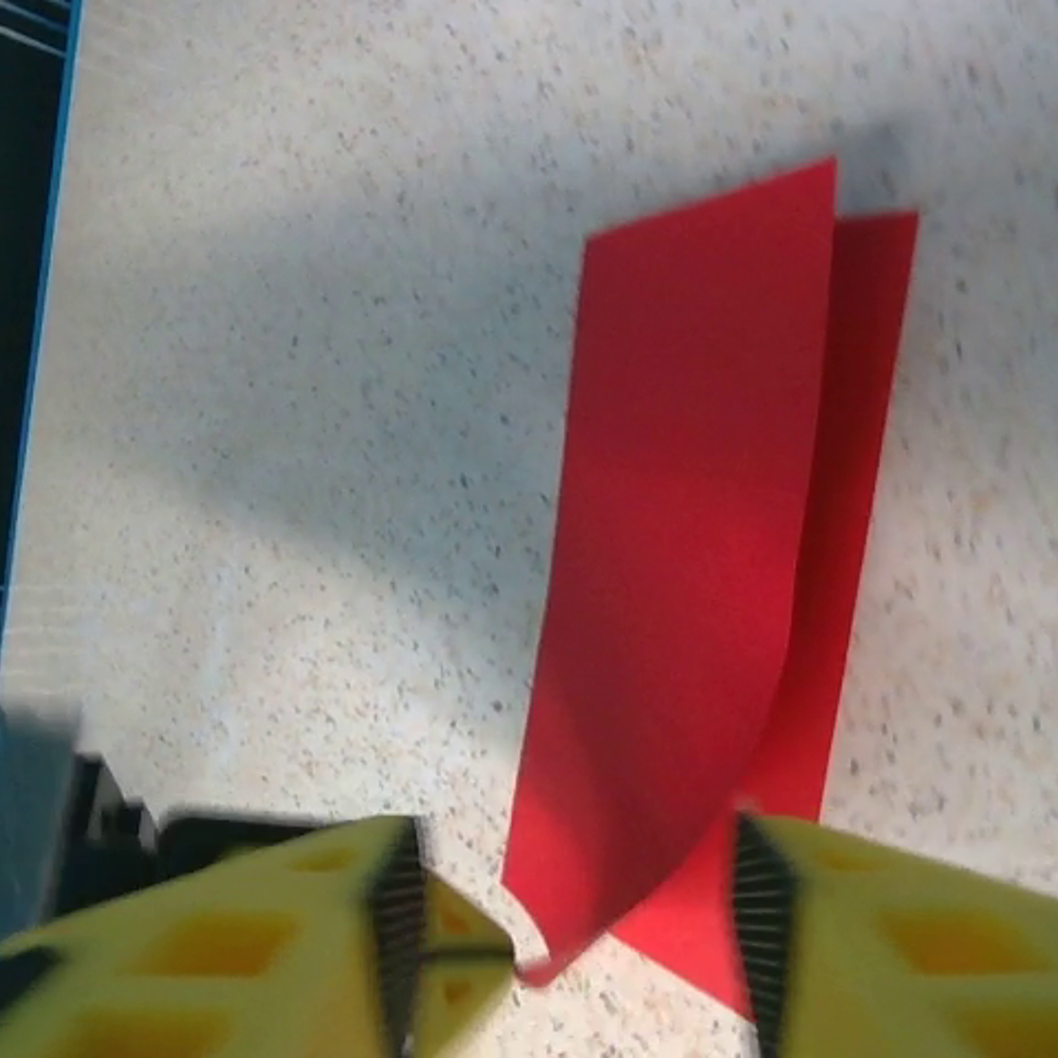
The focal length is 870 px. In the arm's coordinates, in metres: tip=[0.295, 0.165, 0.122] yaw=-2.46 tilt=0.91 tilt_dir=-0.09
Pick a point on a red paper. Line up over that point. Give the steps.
Red paper: pixel (713, 527)
Where the gripper would land: (957, 754)
Offset right in the picture ≈ -0.055 m
Offset up in the picture ≈ 0.053 m
Picture right, in the arm's axes = (cos(yaw), sin(yaw)) = (cos(-2.46), sin(-2.46)) = (-0.777, -0.630)
Picture up, in the arm's axes = (-sin(yaw), cos(yaw)) = (0.630, -0.777)
Move = offset right · picture right + offset up · picture up = -0.055 · (-0.777, -0.630) + 0.053 · (0.630, -0.777) = (0.076, -0.007) m
Target = tip + move = (0.295, 0.165) + (0.076, -0.007) = (0.371, 0.158) m
Distance to move = √(0.076² + (-0.007)²) = 0.076 m
Lined up already (within 0.02 m)? 0.076 ≥ 0.02, so no
